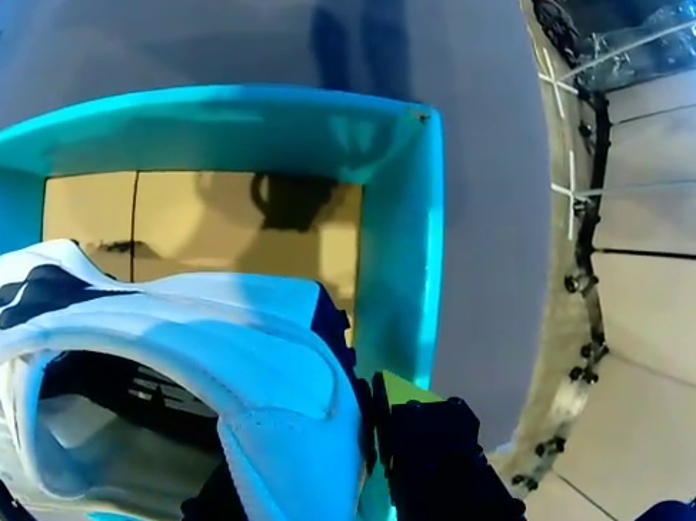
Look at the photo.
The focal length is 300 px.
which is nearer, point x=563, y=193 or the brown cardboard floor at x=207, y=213 the brown cardboard floor at x=207, y=213
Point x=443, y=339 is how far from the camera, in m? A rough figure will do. 0.29 metres
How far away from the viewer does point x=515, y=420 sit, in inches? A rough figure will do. 13 inches
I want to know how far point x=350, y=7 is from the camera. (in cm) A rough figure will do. 25 centimetres
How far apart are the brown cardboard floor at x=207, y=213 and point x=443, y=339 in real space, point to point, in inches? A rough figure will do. 10 inches
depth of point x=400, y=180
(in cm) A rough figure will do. 16 centimetres
